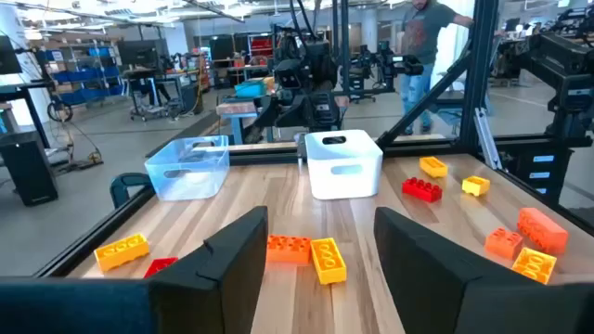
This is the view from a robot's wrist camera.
1. Could you tell me the side and height adjustment to line the gripper up with the orange block at (536, 226), in m? Roughly is fine. Number only. Positive means right and up.
(0.31, -0.15)
2. The small orange rectangular plastic brick at (535, 263) — how much sideways and how much up or down to line up, in m? Roughly is fine. Number only. Count right and up as positive.
(0.25, -0.16)
3. From this vantage point, how far off is the white bin at (343, 163), in m? Roughly is fine. Number only.
0.54
4. How far should the hand move laterally to line up with the white bin at (343, 163), in m? Roughly is fine. Number only. Count right as positive.
0.07
